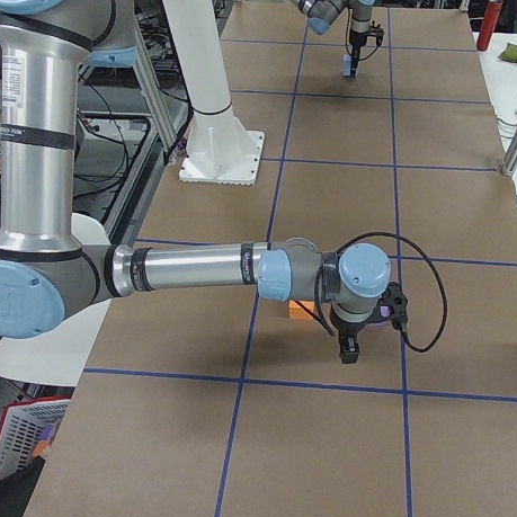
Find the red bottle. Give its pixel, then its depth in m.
(490, 17), 1.967 m
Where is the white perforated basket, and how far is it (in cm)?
(23, 422), 164.2 cm
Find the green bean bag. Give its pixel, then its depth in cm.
(514, 53), 203.5 cm
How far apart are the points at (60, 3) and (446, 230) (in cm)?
107.9
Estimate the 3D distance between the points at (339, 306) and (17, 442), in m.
1.64
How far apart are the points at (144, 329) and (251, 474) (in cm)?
46.6
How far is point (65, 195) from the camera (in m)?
0.59
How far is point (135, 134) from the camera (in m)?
2.66
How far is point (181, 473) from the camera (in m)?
0.90
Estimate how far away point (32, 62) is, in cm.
52.8
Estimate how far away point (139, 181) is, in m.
2.54
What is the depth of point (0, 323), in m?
0.57
